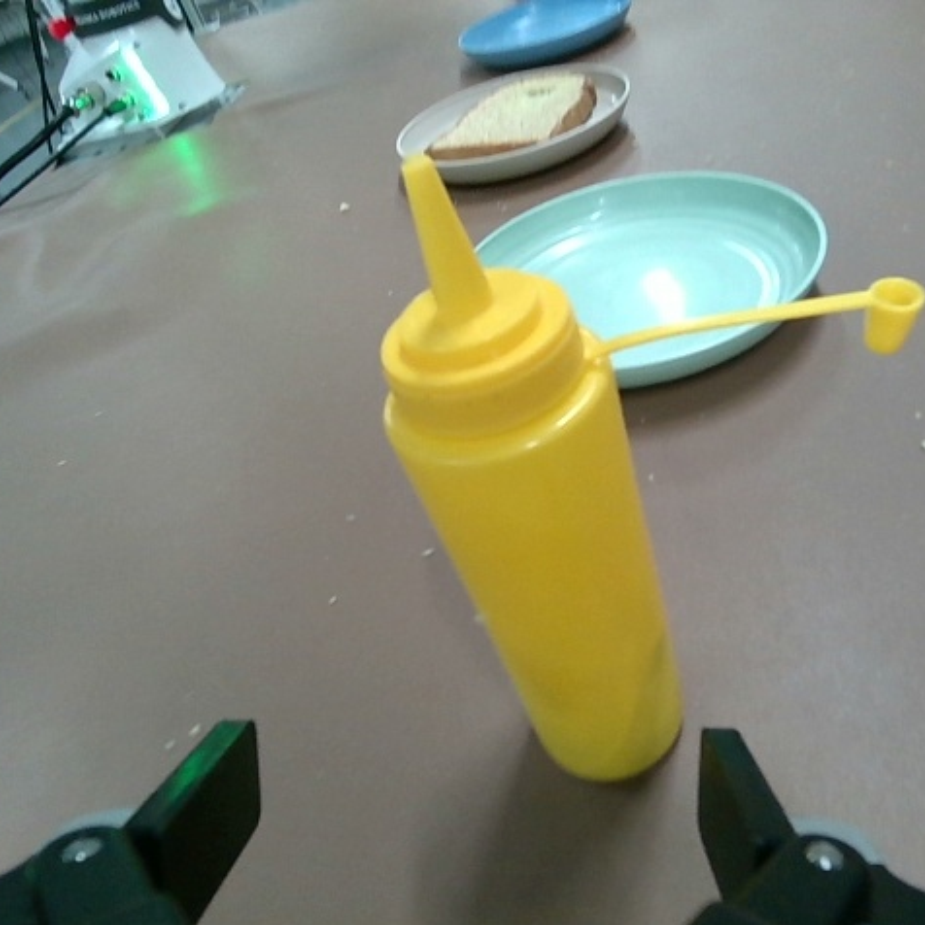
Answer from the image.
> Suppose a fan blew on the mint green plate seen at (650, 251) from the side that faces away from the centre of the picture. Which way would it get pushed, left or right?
Left
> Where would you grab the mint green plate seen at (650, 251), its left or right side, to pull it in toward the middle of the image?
Left
